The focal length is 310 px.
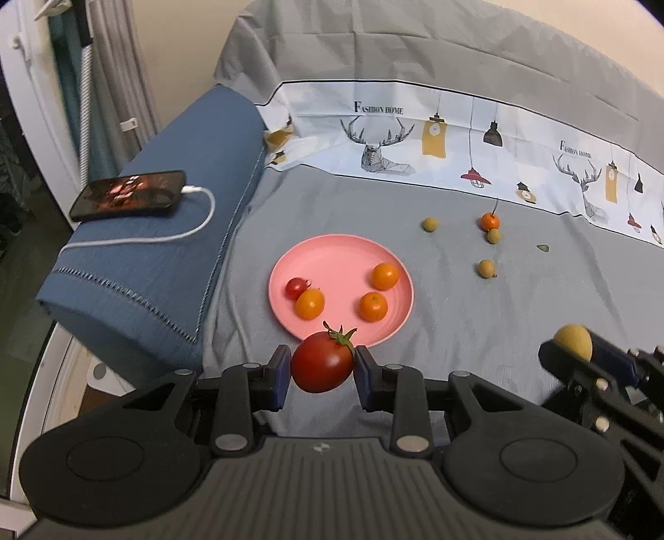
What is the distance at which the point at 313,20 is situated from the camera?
0.529 metres

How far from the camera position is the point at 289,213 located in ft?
1.754

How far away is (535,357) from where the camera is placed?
364 mm

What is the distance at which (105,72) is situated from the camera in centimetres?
50.5

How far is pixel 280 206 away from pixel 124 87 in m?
0.704

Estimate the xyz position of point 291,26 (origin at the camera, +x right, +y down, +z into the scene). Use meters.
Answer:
(-0.075, -0.580, 0.535)

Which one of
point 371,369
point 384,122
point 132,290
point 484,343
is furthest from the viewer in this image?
point 384,122

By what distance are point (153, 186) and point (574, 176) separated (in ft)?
3.167

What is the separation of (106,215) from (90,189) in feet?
0.244

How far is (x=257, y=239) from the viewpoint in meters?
0.480

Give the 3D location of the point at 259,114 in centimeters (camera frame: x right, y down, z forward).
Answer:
(-14.0, -35.7, 59.9)

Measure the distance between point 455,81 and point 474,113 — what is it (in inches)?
3.96

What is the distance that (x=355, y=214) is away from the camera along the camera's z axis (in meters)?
0.554

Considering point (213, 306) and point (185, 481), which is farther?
point (213, 306)

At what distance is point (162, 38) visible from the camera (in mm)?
660

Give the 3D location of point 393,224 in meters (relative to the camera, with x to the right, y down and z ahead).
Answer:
(0.125, -0.097, 0.541)

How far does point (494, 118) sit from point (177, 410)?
0.863m

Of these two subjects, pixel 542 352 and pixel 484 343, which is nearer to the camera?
pixel 542 352

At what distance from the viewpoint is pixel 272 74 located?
0.582 m

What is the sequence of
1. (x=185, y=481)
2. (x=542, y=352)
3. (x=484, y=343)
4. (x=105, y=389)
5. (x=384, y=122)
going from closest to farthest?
(x=185, y=481) → (x=542, y=352) → (x=484, y=343) → (x=384, y=122) → (x=105, y=389)

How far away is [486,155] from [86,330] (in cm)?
86.8

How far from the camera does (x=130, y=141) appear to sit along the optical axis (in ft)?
2.296

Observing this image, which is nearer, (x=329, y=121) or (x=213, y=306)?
(x=213, y=306)
